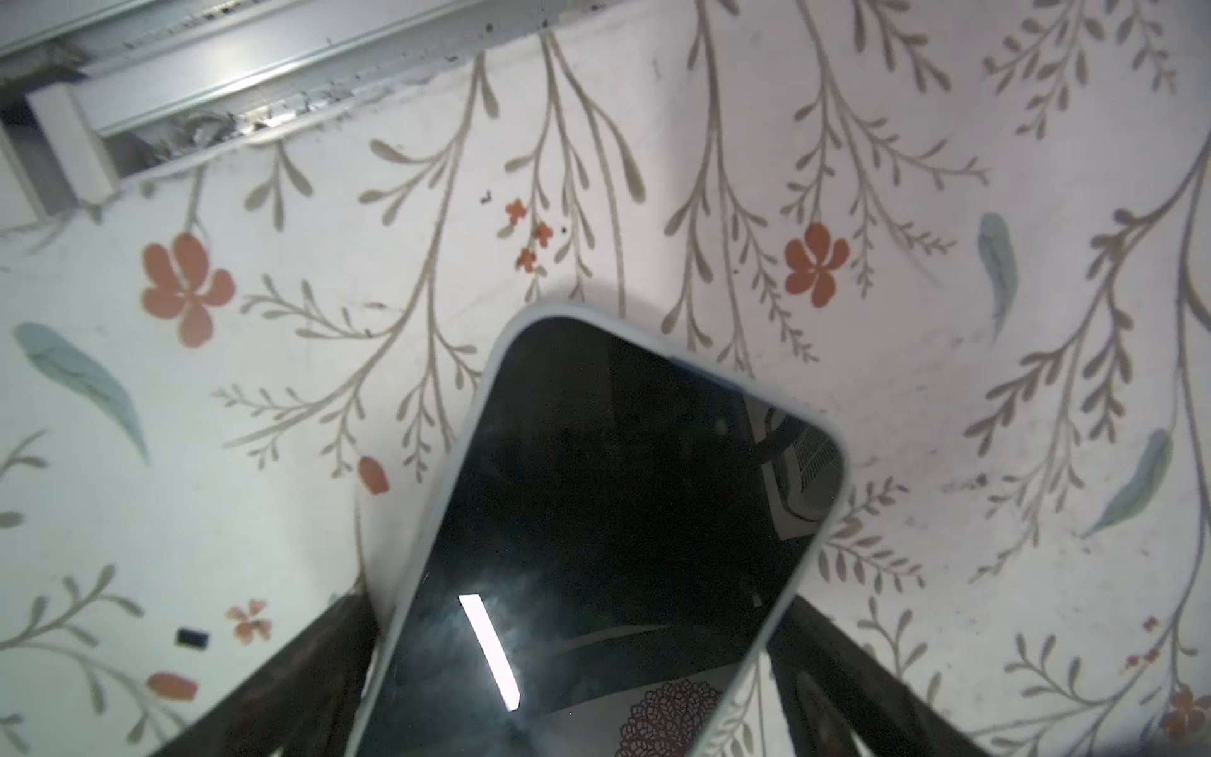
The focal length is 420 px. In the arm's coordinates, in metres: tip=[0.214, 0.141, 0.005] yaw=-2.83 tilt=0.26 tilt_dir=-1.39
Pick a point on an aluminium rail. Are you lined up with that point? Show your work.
Aluminium rail: pixel (262, 58)
Where the gripper would land: (565, 620)
Offset right in the picture ≈ -0.063 m
Offset up in the picture ≈ 0.113 m
Picture right, in the arm's axes = (cos(yaw), sin(yaw)) = (cos(-2.83), sin(-2.83)) = (-0.952, -0.307)
Picture up, in the arm's axes = (-sin(yaw), cos(yaw)) = (0.307, -0.952)
Move = offset right · picture right + offset up · picture up = -0.063 · (-0.952, -0.307) + 0.113 · (0.307, -0.952) = (0.095, -0.088) m
New position = tip + move = (0.214, 0.141) + (0.095, -0.088) = (0.309, 0.053) m
Length of the move = √(0.095² + (-0.088)²) = 0.129 m
Lined up (within 0.02 m)? 0.129 ≥ 0.02, so no
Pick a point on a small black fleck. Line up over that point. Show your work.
Small black fleck: pixel (191, 638)
Where the gripper would land: (565, 620)
Offset right in the picture ≈ -0.084 m
Offset up in the picture ≈ -0.004 m
Picture right, in the arm's axes = (cos(yaw), sin(yaw)) = (cos(-2.83), sin(-2.83)) = (-0.952, -0.307)
Picture up, in the arm's axes = (-sin(yaw), cos(yaw)) = (0.307, -0.952)
Move = offset right · picture right + offset up · picture up = -0.084 · (-0.952, -0.307) + (-0.004) · (0.307, -0.952) = (0.079, 0.030) m
New position = tip + move = (0.214, 0.141) + (0.079, 0.030) = (0.293, 0.171) m
Length of the move = √(0.079² + 0.030²) = 0.085 m
Lined up before moving (within 0.02 m)? 0.085 ≥ 0.02, so no
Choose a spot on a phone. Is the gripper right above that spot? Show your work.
Phone: pixel (609, 524)
Where the gripper would land: (565, 620)
Offset right in the picture ≈ 0.008 m
Offset up in the picture ≈ 0.025 m
Picture right, in the arm's axes = (cos(yaw), sin(yaw)) = (cos(-2.83), sin(-2.83)) = (-0.952, -0.307)
Picture up, in the arm's axes = (-sin(yaw), cos(yaw)) = (0.307, -0.952)
Move = offset right · picture right + offset up · picture up = 0.008 · (-0.952, -0.307) + 0.025 · (0.307, -0.952) = (0.000, -0.026) m
New position = tip + move = (0.214, 0.141) + (0.000, -0.026) = (0.214, 0.115) m
Length of the move = √(0.000² + (-0.026)²) = 0.026 m
Lined up (within 0.02 m)? 0.026 ≥ 0.02, so no
